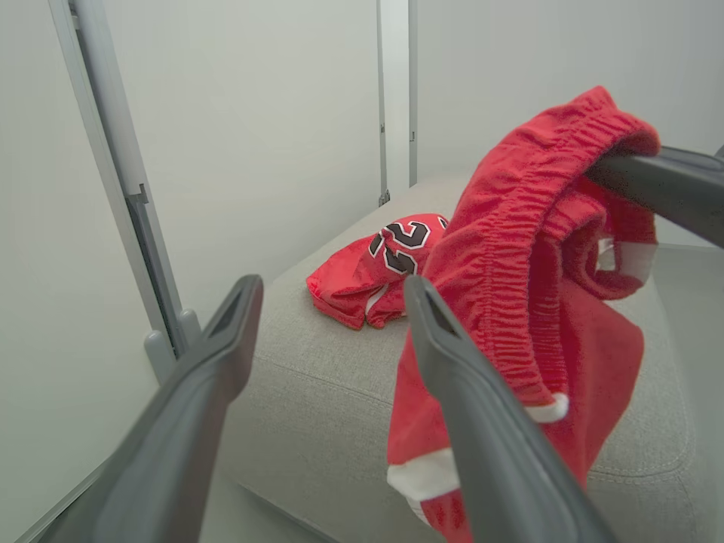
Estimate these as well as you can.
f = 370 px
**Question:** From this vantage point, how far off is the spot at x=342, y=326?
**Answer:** 448 millimeters

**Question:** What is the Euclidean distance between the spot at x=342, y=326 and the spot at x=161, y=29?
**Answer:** 589 millimeters

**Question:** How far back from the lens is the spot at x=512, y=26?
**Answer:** 1033 millimeters

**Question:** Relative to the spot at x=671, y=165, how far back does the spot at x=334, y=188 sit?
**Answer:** 1066 millimeters

